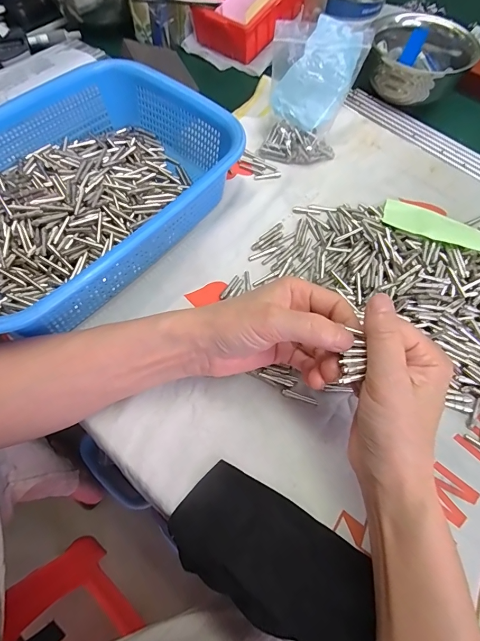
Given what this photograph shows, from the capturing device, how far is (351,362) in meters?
0.220

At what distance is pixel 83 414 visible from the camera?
0.888 feet

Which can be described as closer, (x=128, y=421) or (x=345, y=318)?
(x=345, y=318)

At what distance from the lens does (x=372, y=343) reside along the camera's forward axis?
21.0cm

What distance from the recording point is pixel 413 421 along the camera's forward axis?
203mm

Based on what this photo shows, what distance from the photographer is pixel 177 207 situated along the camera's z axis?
0.286m

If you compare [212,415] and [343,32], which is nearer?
[212,415]

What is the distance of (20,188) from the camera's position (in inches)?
13.46

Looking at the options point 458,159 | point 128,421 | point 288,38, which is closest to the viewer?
point 128,421

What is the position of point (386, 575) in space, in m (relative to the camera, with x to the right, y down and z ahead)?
(0.079, 0.138, 0.203)

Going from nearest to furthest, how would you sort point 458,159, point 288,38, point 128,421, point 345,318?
1. point 345,318
2. point 128,421
3. point 288,38
4. point 458,159

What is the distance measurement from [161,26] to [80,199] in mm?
304

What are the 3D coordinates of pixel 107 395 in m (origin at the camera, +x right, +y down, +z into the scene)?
(-0.095, 0.053, 0.263)

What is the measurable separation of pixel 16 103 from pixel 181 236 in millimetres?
194

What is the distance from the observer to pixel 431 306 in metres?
0.323

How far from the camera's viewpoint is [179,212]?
290 millimetres

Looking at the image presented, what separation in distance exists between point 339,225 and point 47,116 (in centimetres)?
31.4

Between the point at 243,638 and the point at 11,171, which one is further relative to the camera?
the point at 243,638

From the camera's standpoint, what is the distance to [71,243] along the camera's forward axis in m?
0.333

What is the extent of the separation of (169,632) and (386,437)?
45.0 cm

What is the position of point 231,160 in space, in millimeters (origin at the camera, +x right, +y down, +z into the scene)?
(-8, -138, 313)

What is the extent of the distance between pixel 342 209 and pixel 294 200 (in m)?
0.051

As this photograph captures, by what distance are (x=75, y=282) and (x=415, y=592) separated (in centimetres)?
26.6
